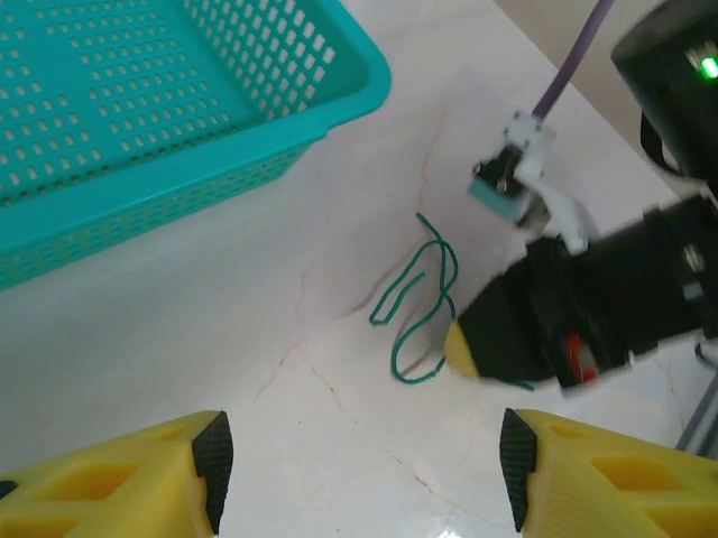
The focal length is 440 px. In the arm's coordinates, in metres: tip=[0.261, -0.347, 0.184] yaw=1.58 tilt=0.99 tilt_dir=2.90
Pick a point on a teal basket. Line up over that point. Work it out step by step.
Teal basket: pixel (148, 111)
Going straight down, the gripper lands at: (258, 477)
Error right in the picture ≈ -0.099 m
Error up in the picture ≈ 0.222 m
Picture right, in the arm's axes = (cos(yaw), sin(yaw)) = (cos(1.58), sin(1.58)) = (-0.009, 1.000)
Picture up, in the arm's axes = (-sin(yaw), cos(yaw)) = (-1.000, -0.009)
Move = error right * picture right + error up * picture up = -0.099 * (-0.009, 1.000) + 0.222 * (-1.000, -0.009) = (-0.221, -0.101) m
Goal = tip + move = (0.261, -0.347) + (-0.221, -0.101) = (0.040, -0.448) m
Length of the move = sqrt((-0.221)^2 + (-0.101)^2) = 0.243 m
Lined up already (within 0.02 m)? 0.243 >= 0.02, so no
